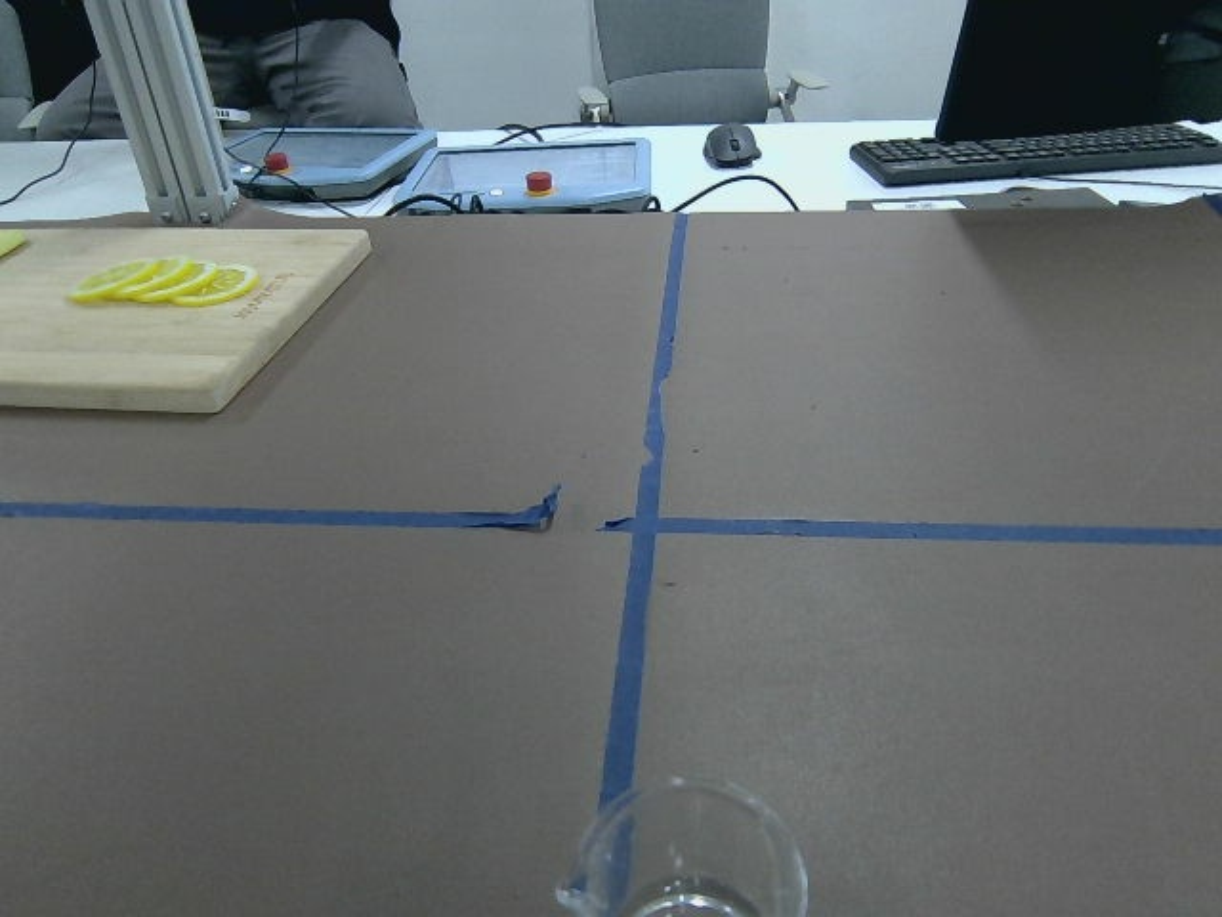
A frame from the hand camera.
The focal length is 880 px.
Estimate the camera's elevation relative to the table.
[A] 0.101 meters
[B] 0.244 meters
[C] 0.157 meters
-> B
